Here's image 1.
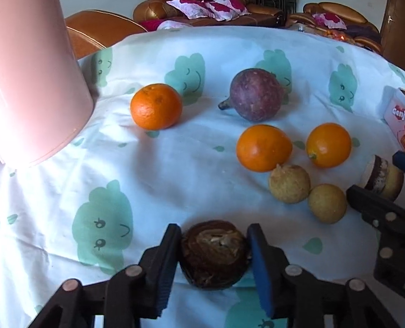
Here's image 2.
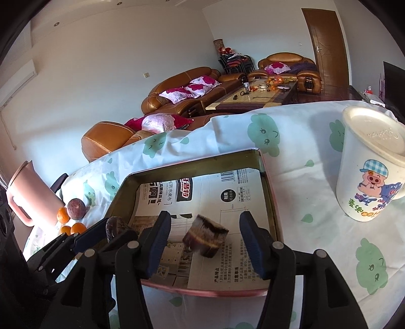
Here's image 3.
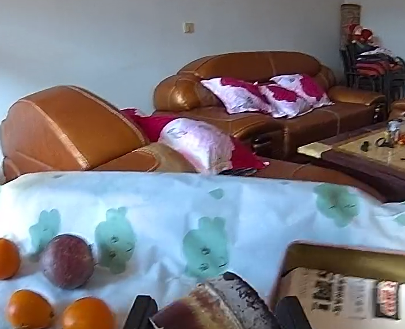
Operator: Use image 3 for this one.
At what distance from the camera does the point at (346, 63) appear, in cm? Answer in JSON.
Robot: {"value_cm": 386.3}
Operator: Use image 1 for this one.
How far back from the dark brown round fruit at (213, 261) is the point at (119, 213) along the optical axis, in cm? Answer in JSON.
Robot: {"value_cm": 3.9}
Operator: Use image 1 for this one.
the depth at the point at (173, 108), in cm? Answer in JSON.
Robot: {"value_cm": 17.9}
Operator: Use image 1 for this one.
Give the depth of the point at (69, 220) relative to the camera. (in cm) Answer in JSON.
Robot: {"value_cm": 12.9}
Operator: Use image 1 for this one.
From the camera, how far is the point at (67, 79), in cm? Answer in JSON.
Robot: {"value_cm": 17.5}
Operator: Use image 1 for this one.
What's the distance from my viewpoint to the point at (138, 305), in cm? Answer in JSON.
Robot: {"value_cm": 6.1}
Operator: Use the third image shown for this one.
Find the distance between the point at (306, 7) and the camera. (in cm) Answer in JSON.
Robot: {"value_cm": 365.4}
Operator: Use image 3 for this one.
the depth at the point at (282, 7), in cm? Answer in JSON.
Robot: {"value_cm": 342.0}
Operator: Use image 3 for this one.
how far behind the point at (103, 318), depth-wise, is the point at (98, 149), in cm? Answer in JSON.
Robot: {"value_cm": 93.7}
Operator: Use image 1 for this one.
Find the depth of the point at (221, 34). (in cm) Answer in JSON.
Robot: {"value_cm": 21.6}
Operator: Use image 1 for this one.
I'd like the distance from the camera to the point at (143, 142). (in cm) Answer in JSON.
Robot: {"value_cm": 17.7}
